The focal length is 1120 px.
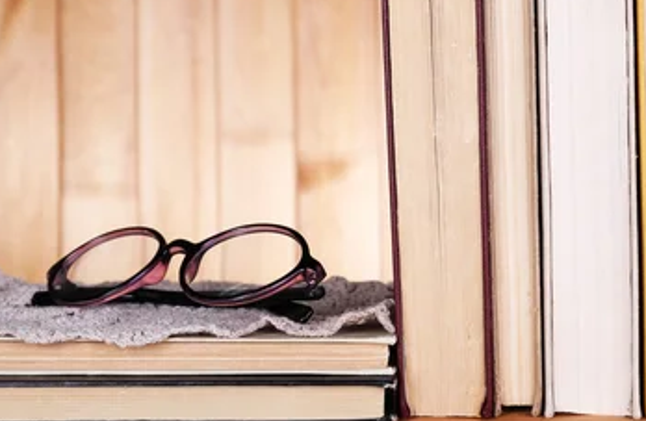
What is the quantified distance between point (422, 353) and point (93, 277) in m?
0.69

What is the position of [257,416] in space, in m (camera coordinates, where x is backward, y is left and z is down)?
(-0.58, 0.03, 0.11)

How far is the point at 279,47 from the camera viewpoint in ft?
3.82

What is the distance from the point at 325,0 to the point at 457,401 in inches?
25.8

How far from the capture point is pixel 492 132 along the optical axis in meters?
0.58

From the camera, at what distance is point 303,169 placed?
117 centimetres

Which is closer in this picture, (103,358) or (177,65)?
(103,358)

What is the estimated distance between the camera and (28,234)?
119 centimetres

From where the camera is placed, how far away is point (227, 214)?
1181 millimetres

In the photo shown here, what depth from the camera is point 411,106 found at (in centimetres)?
58

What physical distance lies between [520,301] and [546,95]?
0.11 meters

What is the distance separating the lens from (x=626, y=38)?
0.57m

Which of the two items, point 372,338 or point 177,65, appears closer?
point 372,338

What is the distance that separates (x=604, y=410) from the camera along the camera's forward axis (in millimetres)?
583

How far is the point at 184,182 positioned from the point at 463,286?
0.64 m

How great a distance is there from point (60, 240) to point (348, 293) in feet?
1.84

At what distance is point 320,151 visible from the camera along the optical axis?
1.17 meters

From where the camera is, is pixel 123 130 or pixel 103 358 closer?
pixel 103 358

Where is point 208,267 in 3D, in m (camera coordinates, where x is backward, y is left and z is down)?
(-1.19, 0.12, 0.06)

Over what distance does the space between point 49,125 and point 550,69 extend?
0.73 m

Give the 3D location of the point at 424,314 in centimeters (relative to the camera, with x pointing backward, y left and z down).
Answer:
(-58, -5, 5)
